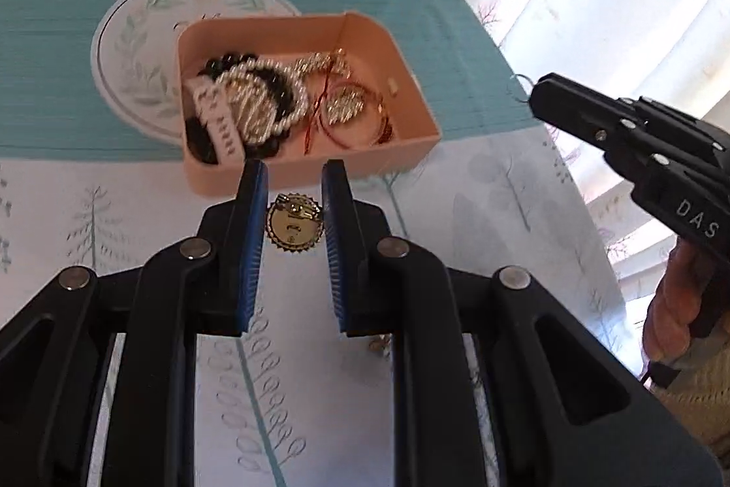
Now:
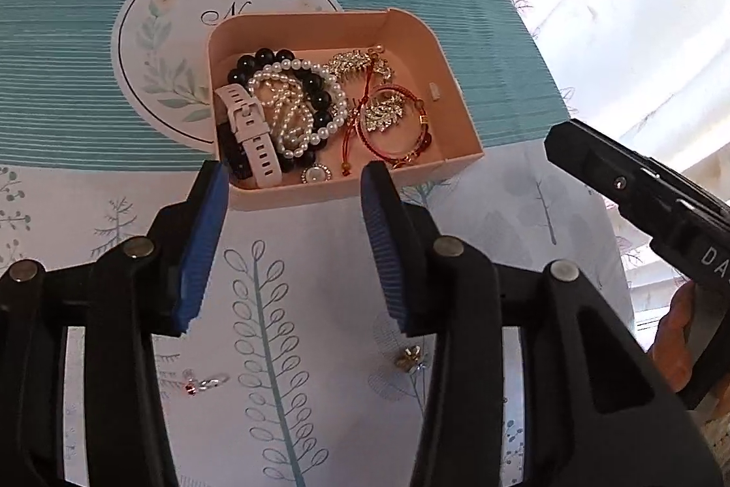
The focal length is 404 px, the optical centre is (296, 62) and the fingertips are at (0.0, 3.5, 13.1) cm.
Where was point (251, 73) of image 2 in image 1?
[219, 74]
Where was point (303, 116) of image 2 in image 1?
[266, 110]
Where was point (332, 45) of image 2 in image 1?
[295, 49]
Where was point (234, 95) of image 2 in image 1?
[202, 93]
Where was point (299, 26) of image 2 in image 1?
[262, 30]
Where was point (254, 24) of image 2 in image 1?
[221, 28]
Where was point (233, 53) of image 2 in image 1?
[202, 57]
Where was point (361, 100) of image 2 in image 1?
[321, 94]
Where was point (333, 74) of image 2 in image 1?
[295, 73]
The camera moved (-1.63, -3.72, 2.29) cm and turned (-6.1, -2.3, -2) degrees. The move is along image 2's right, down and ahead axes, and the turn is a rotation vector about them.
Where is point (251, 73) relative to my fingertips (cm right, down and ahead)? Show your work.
Same point in image 1: (219, 74)
Lens distortion: small
Corrected for the turn = (219, 74) rotated by (6.1, 2.3, 2) degrees = (236, 29)
Disparity in y = 29 - 73 = -44 px
Pixels from centre = 29 - 62 = -33 px
Depth = (focal length × move down - pixels from centre × move ahead) / disparity = (404 × (-3.72) - (-33) × 2.29) / (-44) = (-1502.88 - (-75.57)) / (-44) = -1427.31 / (-44) = 32.4 cm
Right of the camera = (x - centre x) × depth / focal length = (251 - 296) × 32.4 / 404 = -3.6 cm
Down from the camera = (y - centre y) × depth / focal length = (73 - 62) × 32.4 / 404 = 0.9 cm
From the fingertips = (right, down, depth) - fingertips = (-3.6, 0.9, 32.4) - (0.0, 3.5, 13.1) = (-3.6, -2.6, 19.3) cm
Between the fingers? no
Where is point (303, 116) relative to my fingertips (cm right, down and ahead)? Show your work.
Same point in image 1: (266, 110)
Lens distortion: small
Corrected for the turn = (266, 110) rotated by (6.1, 2.3, 2) degrees = (282, 66)
Disparity in y = 66 - 116 = -50 px
Pixels from centre = 66 - 62 = 4 px
Depth = (focal length × move down - pixels from centre × move ahead) / disparity = (404 × (-3.72) - 4 × 2.29) / (-50) = (-1502.88 - 9.16) / (-50) = -1512.04 / (-50) = 30.2 cm
Right of the camera = (x - centre x) × depth / focal length = (303 - 296) × 30.2 / 404 = 0.5 cm
Down from the camera = (y - centre y) × depth / focal length = (116 - 62) × 30.2 / 404 = 4.0 cm
From the fingertips = (right, down, depth) - fingertips = (0.5, 4.0, 30.2) - (0.0, 3.5, 13.1) = (0.5, 0.5, 17.1) cm
Between the fingers? no
